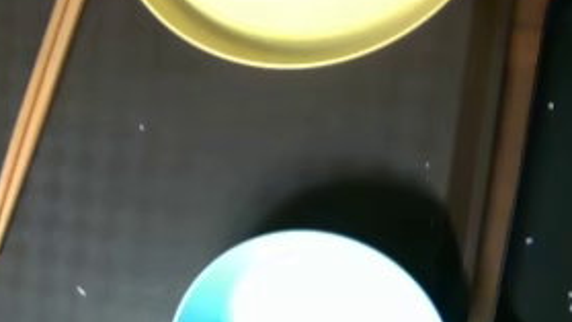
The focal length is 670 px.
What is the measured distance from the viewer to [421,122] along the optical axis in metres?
0.317

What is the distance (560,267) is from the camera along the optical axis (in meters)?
0.308

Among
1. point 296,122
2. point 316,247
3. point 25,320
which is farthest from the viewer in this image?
point 25,320

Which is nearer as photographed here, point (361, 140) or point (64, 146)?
point (361, 140)

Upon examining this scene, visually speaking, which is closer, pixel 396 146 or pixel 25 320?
pixel 396 146

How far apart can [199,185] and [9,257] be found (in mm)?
117

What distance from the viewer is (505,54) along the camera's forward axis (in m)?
0.312

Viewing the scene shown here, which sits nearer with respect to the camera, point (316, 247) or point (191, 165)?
point (316, 247)

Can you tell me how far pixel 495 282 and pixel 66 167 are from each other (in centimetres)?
21.8

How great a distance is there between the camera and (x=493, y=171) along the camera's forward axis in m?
0.312

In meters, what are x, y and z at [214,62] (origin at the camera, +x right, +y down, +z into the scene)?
(-0.036, -0.048, 0.332)

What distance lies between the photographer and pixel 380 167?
0.319 metres

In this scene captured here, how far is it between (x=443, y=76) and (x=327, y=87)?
52 millimetres

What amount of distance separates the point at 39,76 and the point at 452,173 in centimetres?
21.3

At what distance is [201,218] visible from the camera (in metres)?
0.333

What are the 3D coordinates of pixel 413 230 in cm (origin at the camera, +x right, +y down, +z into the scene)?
(5.7, 3.3, 31.7)

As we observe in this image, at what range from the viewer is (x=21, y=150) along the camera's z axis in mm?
347

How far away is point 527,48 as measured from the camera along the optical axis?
31.1cm

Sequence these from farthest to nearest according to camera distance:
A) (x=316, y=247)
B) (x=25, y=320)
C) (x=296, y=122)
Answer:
(x=25, y=320) → (x=296, y=122) → (x=316, y=247)

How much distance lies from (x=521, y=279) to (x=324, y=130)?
11.1cm

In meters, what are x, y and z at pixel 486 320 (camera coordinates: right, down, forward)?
(0.089, 0.073, 0.311)

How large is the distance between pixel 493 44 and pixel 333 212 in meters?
0.103

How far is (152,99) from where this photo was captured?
0.337m
